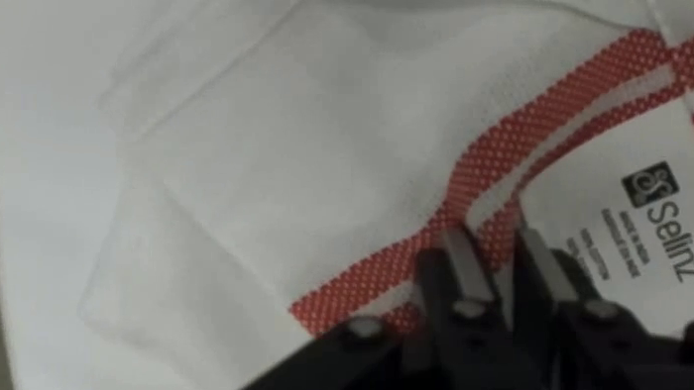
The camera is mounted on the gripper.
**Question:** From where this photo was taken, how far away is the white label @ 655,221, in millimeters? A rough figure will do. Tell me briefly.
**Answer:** Depth: 181 millimeters.

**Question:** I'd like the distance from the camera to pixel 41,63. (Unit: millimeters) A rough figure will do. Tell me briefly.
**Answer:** Approximately 202 millimeters.

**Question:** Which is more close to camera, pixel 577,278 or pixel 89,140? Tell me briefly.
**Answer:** Pixel 577,278.

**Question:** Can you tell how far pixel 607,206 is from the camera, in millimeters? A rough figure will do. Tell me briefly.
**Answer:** I'd estimate 182 millimeters.

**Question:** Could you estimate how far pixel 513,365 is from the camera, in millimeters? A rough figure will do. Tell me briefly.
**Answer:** 105 millimeters, roughly.

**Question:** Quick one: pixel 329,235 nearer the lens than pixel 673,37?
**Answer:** Nope

